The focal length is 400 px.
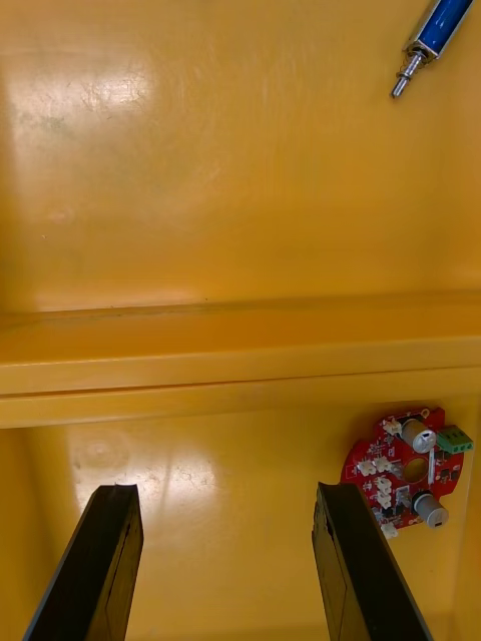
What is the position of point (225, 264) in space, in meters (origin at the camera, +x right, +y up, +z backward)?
(-0.003, 0.026, -0.226)

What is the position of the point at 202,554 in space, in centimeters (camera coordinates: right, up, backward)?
(-2.0, -17.6, -28.2)

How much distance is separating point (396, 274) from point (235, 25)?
0.520 ft

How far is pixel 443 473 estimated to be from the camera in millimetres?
268

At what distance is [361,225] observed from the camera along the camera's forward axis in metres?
0.223

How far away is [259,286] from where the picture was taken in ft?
0.757

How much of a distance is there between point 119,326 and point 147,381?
46 mm

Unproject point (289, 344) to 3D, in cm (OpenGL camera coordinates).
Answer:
(2.6, -1.5, -17.7)

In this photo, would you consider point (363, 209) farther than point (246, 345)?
Yes

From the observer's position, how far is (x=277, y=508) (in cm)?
27.3

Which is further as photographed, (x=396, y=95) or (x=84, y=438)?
(x=84, y=438)

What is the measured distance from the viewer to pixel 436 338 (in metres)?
0.175

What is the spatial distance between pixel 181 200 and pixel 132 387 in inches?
4.08

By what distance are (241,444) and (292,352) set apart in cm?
11.1

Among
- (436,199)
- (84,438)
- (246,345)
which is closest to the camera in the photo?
(246,345)

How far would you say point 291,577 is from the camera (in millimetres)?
291

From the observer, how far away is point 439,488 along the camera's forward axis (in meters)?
0.270

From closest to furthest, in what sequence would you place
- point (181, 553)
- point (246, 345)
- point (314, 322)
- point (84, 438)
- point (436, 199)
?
point (246, 345), point (314, 322), point (436, 199), point (84, 438), point (181, 553)

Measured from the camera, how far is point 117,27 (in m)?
0.192

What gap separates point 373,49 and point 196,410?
20.1 cm

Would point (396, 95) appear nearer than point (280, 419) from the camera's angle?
Yes

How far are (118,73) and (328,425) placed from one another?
23.7 cm

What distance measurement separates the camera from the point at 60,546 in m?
0.274
